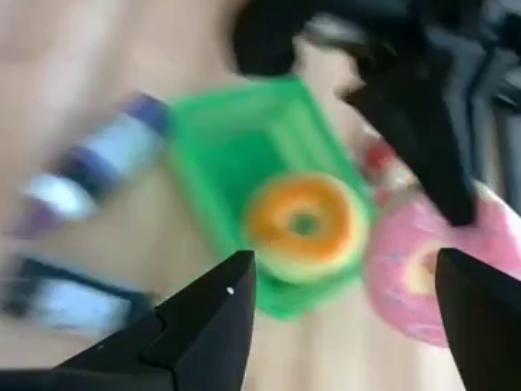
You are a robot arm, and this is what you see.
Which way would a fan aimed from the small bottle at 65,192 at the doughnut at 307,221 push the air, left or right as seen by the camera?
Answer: right
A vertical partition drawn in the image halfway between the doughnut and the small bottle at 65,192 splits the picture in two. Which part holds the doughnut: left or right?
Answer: right
